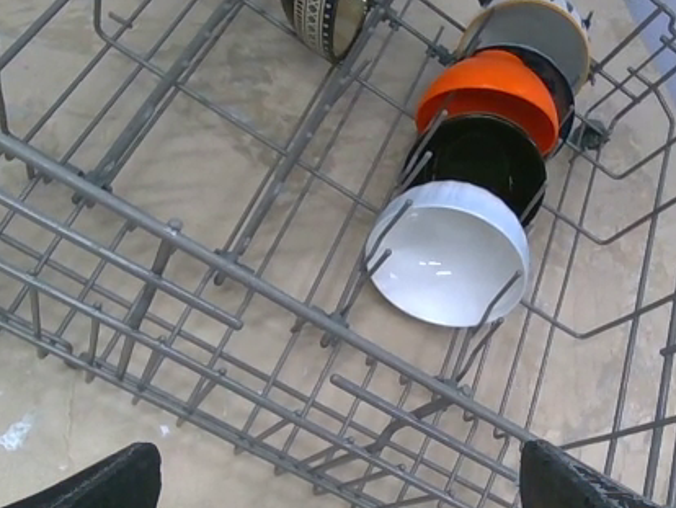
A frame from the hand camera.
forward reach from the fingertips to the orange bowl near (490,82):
371 millimeters
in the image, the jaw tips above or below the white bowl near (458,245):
below
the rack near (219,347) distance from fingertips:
312 millimeters
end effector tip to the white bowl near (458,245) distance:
336 millimeters
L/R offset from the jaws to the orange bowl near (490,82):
96 millimeters to the right
